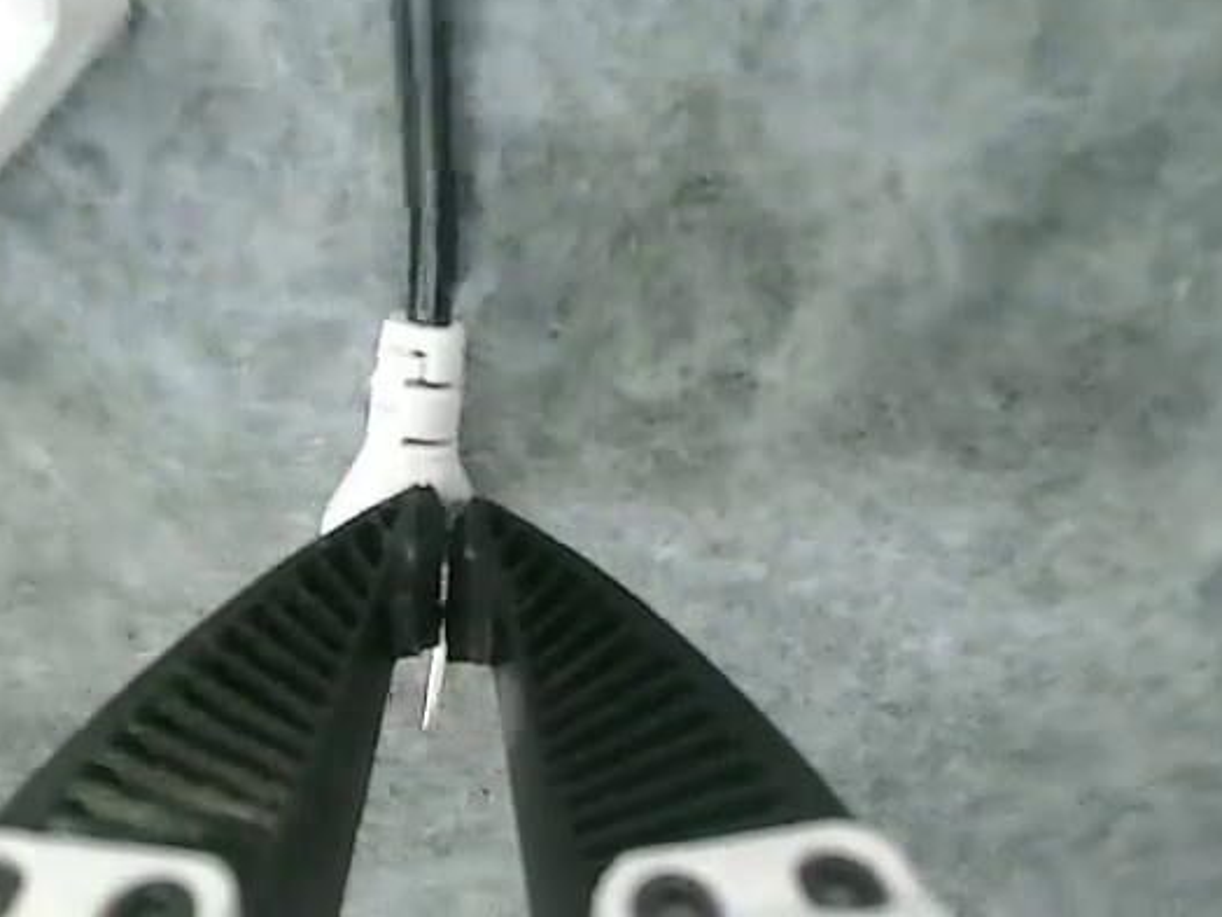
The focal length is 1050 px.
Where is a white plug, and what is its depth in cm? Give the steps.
Position in the image: (411, 449)
Opposite edges: (388, 320), (396, 493)
Size in the image = √((396 - 388)² + (493 - 320)²) = 173 px
Real size ≈ 2.0 cm
Distance = focal length · real size / size in the image = 1050 · 2.0 / 173 = 12.1 cm
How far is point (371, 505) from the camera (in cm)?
12.3
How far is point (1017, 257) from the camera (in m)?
0.113
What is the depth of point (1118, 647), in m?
0.137
